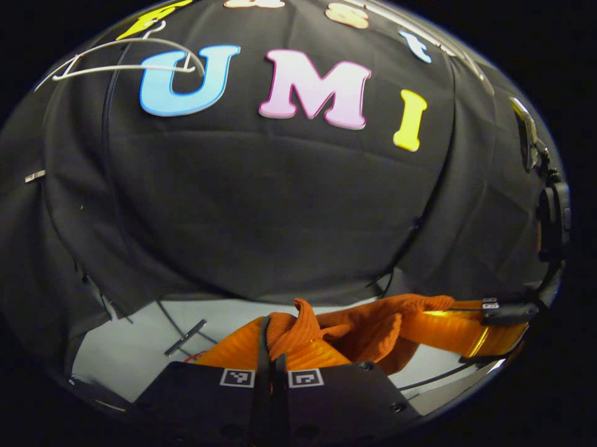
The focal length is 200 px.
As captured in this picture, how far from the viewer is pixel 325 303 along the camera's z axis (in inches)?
40.58

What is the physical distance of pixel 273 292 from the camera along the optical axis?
93.7 cm

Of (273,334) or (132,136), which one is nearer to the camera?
(273,334)

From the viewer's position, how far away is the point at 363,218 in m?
0.79

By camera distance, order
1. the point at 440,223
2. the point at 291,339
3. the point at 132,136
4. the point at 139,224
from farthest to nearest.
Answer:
the point at 440,223 → the point at 139,224 → the point at 132,136 → the point at 291,339

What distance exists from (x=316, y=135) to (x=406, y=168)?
0.42 metres

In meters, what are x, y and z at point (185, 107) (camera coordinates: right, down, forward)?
(-0.297, -0.374, 0.395)

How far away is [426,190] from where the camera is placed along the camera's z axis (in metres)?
0.80

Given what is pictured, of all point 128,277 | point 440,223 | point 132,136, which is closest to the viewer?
point 132,136

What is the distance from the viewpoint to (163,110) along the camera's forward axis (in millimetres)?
371

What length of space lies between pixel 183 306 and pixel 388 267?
1210mm

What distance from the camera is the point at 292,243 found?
2.516ft

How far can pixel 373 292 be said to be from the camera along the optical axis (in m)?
1.07

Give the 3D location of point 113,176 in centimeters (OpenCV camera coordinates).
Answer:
(-60.1, -18.7, 42.3)

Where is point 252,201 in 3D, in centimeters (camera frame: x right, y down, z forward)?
(-14.8, -8.1, 62.2)

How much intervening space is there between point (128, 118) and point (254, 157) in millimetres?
437

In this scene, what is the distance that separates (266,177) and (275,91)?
1.000ft

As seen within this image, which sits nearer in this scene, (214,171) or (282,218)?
(214,171)

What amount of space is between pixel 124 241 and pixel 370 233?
106.0 cm

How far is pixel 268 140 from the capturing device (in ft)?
1.71

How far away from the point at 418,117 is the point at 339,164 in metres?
0.45

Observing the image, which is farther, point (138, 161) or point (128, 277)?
point (128, 277)

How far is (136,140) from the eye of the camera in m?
0.39
